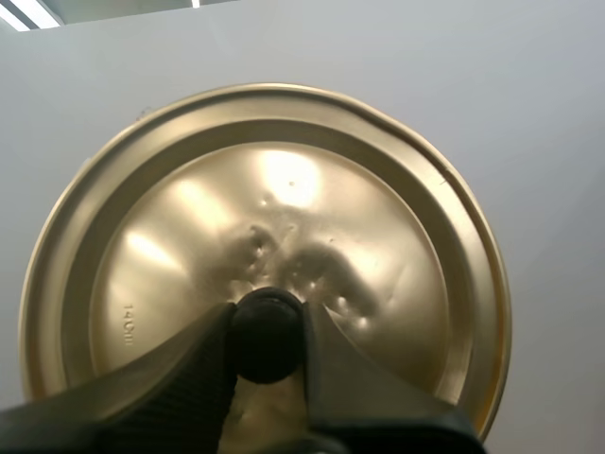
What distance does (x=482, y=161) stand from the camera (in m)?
0.455

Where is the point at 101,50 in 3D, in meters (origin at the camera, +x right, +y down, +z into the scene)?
(-0.181, -0.153, 0.316)

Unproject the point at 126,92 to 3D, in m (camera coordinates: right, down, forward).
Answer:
(-0.163, -0.119, 0.325)

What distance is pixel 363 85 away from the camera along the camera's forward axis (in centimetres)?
38.9

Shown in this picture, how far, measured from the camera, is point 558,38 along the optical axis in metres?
0.448

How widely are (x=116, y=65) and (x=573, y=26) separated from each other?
52.4 centimetres

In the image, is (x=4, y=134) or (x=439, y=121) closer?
(x=4, y=134)

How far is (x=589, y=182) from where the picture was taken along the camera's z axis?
50.5 centimetres

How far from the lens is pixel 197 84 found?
33.8cm

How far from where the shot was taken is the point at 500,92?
443 mm

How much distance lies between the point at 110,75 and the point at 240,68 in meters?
0.115

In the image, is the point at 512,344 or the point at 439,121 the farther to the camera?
the point at 512,344

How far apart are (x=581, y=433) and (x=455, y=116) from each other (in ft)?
1.786

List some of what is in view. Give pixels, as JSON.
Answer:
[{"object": "golden lid", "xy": [283, 207]}]

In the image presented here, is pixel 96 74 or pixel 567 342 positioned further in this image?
pixel 567 342

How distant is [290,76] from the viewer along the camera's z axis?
14.30 inches

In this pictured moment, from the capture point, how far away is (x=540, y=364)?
53.3 centimetres

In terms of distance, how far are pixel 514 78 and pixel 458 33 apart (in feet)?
0.321
